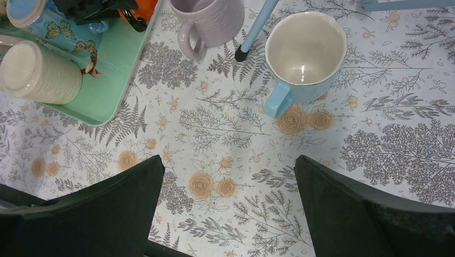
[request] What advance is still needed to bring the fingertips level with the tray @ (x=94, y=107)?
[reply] The tray @ (x=94, y=107): 239 mm.
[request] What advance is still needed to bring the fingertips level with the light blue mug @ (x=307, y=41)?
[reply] The light blue mug @ (x=307, y=41): 177 mm.
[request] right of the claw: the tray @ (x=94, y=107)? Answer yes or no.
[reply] no
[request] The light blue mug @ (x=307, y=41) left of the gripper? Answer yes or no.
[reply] no
